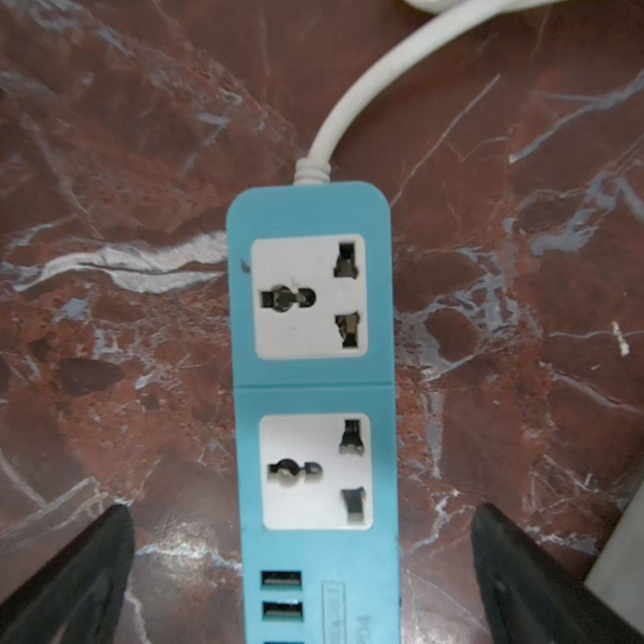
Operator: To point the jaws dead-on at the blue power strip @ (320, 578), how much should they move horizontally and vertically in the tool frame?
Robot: It's 0.6 centimetres to the right and 3.1 centimetres down in the gripper's frame.
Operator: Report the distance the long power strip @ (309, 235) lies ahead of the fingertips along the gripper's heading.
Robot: Approx. 4.9 centimetres.
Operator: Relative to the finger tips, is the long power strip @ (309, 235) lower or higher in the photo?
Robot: In the photo, the long power strip @ (309, 235) appears higher than the finger tips.
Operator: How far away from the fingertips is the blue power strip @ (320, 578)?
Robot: 3.2 centimetres from the fingertips.
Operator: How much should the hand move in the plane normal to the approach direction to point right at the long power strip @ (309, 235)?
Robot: To center the long power strip @ (309, 235) on the tool axis, the gripper moves 0.4 centimetres to the right and 5.9 centimetres up.
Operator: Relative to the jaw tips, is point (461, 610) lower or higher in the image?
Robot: In the image, point (461, 610) appears lower than the jaw tips.
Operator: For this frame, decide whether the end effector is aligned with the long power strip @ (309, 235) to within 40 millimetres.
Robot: no
